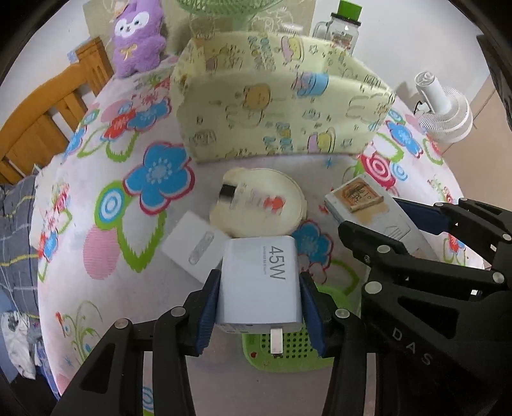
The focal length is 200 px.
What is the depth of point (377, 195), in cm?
12.5
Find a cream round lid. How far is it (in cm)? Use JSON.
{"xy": [259, 205], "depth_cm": 16.4}
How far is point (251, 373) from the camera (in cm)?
12.7
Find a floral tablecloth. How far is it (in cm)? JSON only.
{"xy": [106, 192], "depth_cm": 17.6}
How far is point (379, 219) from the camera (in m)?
0.117
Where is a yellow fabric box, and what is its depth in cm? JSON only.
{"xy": [282, 106], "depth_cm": 13.4}
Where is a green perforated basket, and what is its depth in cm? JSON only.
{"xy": [288, 349], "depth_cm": 12.9}
